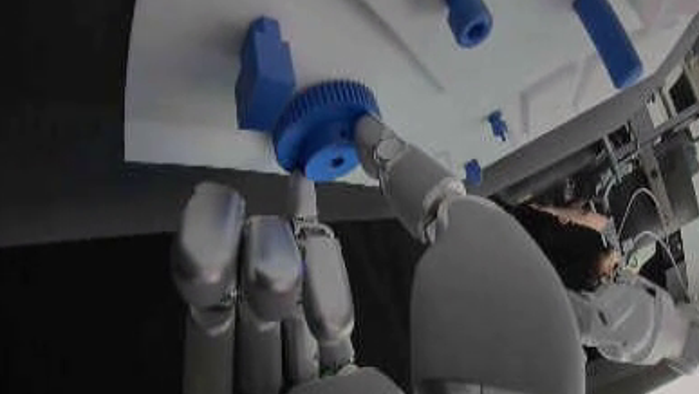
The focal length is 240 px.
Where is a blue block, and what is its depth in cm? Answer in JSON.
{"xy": [262, 69], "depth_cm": 5.9}
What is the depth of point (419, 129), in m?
0.175
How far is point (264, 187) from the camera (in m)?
0.192
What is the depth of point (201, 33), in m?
0.061
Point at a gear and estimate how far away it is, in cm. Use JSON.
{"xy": [320, 131], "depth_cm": 11.5}
